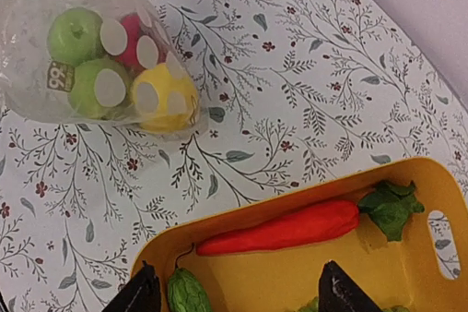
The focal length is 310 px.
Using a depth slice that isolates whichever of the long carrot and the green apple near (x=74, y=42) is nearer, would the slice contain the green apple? Yes
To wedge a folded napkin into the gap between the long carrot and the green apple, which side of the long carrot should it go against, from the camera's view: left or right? Left
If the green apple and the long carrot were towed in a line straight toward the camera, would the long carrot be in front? No
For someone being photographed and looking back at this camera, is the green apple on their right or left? Right
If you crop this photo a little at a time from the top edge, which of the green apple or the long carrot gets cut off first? The green apple
